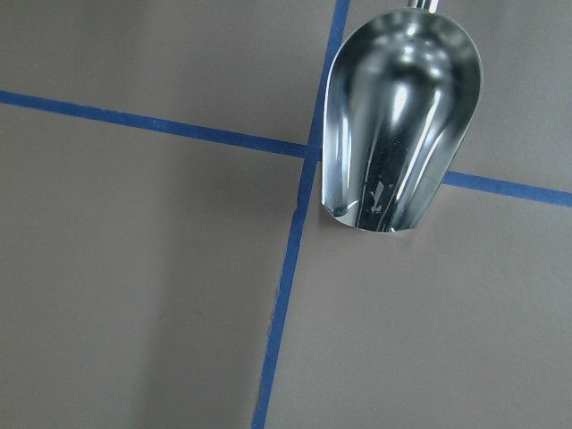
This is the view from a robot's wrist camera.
### How far does the camera sit from the point at (x=501, y=389), in centimeters? Round it.
30

### closer to camera: the point at (x=253, y=132) or the point at (x=470, y=85)?
point at (x=470, y=85)

### Tell me the distance from the viewpoint to the point at (x=213, y=231). (Unit: centimeters) Round it.
32

### does the point at (x=388, y=132) sit further than 17 cm away from the lens
Yes or no?
Yes

